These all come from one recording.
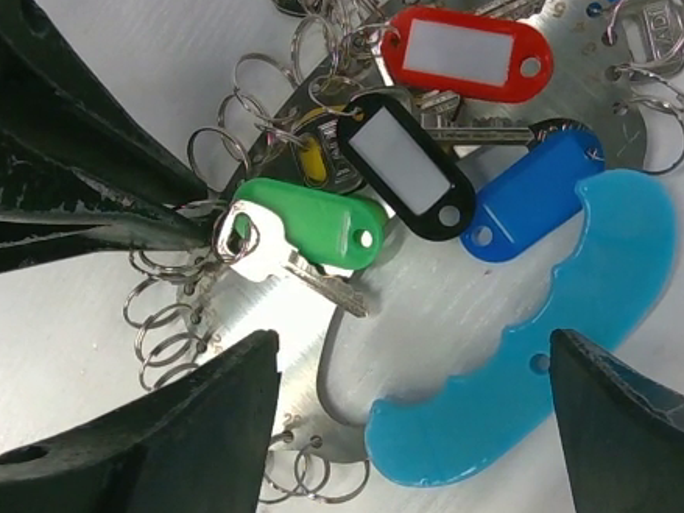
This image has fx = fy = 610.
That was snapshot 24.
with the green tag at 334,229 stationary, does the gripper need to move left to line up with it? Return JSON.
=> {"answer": true}
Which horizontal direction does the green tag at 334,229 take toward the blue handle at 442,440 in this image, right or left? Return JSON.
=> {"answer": "right"}
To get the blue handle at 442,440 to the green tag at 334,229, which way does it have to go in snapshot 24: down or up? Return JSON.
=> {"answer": "up"}
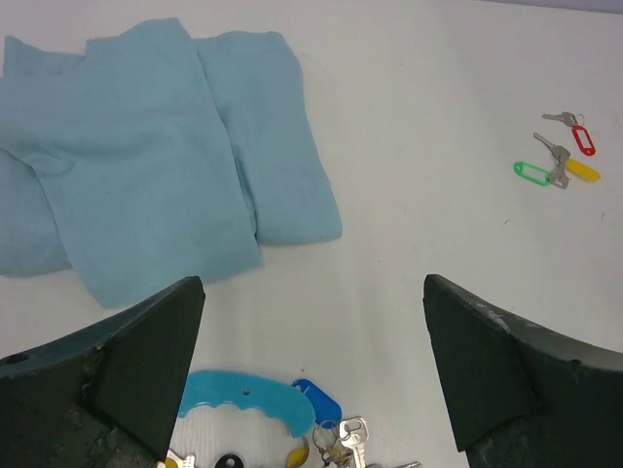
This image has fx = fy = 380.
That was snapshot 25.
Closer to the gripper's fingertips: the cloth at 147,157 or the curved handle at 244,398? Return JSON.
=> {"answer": "curved handle"}
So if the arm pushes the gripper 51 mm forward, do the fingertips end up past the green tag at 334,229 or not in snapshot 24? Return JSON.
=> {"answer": true}
